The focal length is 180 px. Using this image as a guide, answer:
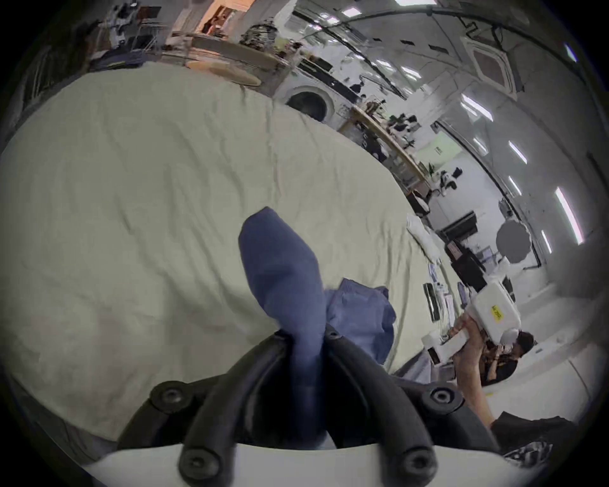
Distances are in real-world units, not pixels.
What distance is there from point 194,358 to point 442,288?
903 mm

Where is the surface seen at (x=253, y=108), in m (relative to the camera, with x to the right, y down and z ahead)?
(-0.184, -0.484, 0.513)

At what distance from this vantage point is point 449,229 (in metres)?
4.186

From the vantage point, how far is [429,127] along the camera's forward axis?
4835 mm

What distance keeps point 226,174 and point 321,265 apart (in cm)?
25.7

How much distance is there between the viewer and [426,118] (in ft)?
14.912

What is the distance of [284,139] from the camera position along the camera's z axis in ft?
1.668

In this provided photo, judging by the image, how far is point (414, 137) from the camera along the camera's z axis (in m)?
5.263

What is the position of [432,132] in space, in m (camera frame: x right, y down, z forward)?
(4.929, -4.339, 4.964)

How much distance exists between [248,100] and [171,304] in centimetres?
73.3

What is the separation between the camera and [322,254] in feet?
1.207

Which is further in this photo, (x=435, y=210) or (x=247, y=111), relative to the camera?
(x=435, y=210)

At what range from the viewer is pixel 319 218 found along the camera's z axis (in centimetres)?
41.4

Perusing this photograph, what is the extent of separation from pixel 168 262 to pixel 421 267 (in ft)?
2.766

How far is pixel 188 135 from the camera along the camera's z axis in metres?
0.288

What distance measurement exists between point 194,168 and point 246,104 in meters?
0.443

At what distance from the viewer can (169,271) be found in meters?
0.184

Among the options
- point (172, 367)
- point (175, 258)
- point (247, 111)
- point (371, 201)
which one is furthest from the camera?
point (371, 201)

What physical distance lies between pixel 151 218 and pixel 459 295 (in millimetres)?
2337

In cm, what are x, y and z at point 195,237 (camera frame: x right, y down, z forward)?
(-15.4, -1.0, 22.5)

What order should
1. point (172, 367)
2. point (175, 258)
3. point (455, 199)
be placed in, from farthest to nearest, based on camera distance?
point (455, 199) → point (175, 258) → point (172, 367)

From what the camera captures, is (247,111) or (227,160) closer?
(227,160)

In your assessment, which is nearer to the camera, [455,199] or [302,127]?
[302,127]
